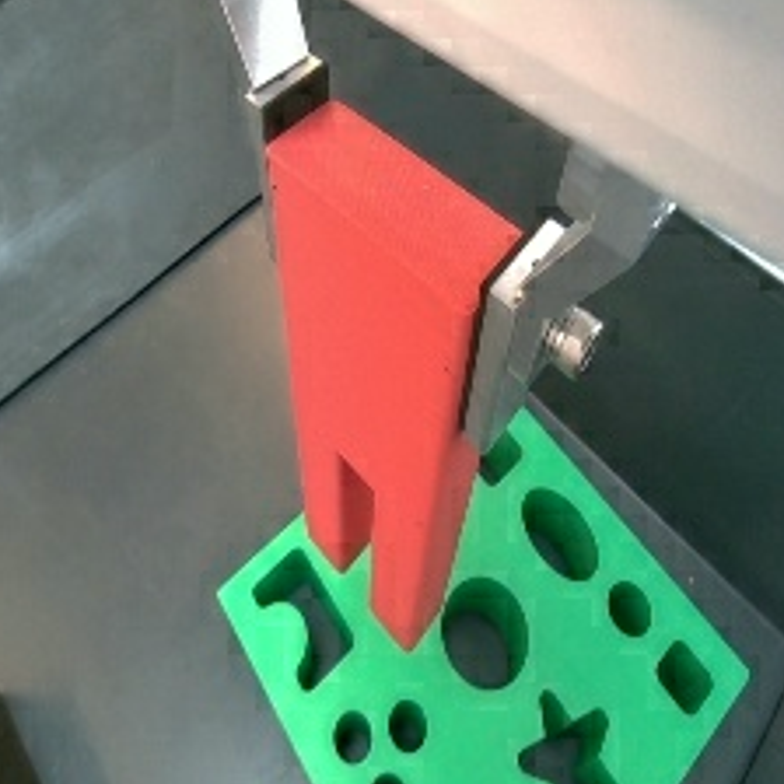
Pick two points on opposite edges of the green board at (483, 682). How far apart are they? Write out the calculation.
Actual size ≈ 24.1 cm
Edge pixels: (309, 770), (675, 587)
Size in pixels = √((675 − 309)² + (770 − 587)²) = 409 px
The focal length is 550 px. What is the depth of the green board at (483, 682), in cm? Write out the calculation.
Distance = focal length × actual size ÷ size in pixels = 550 × 24.1 ÷ 409 = 32.4 cm
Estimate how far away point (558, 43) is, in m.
0.07
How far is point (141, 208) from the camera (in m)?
0.51
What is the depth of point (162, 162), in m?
0.52
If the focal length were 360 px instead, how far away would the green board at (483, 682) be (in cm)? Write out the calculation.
Distance = focal length × actual size ÷ size in pixels = 360 × 24.1 ÷ 409 = 21.2 cm
